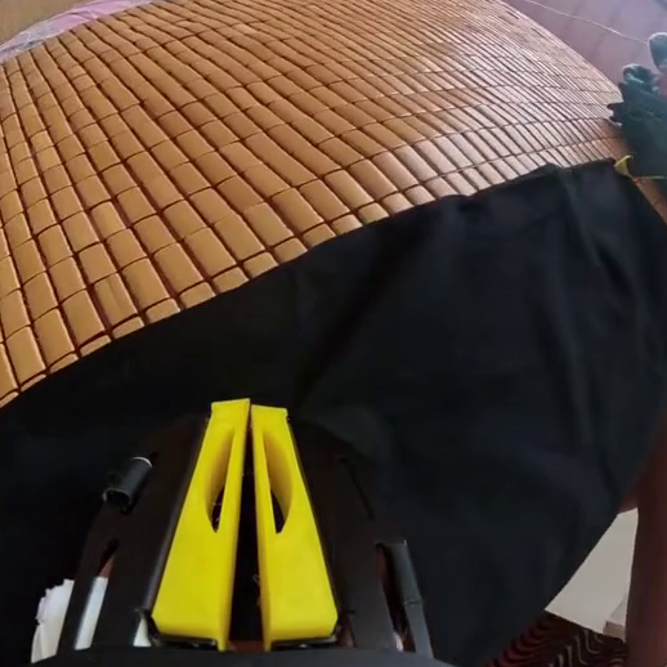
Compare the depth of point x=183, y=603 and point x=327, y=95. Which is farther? point x=327, y=95
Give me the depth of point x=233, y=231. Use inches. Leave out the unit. 9.1
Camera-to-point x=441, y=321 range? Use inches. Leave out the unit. 8.1
